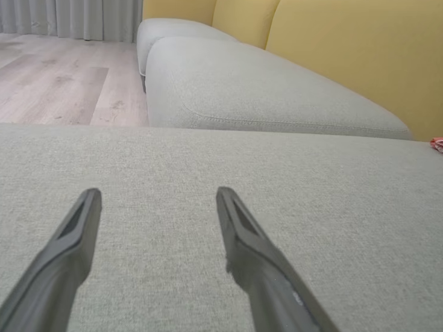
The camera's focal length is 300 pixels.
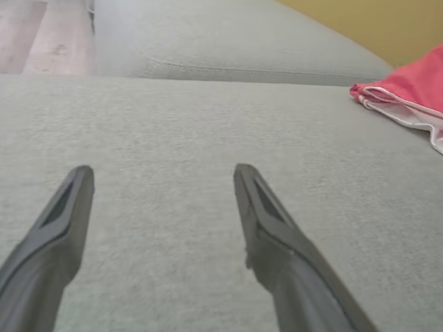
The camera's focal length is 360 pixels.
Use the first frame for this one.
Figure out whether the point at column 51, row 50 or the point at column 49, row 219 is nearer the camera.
point at column 49, row 219
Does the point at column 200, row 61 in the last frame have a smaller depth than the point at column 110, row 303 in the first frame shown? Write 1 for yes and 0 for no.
0
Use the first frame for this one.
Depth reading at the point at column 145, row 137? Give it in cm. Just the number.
36.6
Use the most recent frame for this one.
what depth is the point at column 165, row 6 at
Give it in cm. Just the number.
75.7
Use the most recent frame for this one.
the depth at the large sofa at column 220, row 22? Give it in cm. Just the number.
70.0
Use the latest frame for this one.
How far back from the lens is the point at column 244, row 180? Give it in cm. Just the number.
10.3
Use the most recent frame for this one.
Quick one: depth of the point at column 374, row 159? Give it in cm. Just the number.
30.5
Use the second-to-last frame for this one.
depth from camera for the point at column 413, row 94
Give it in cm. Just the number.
82.3
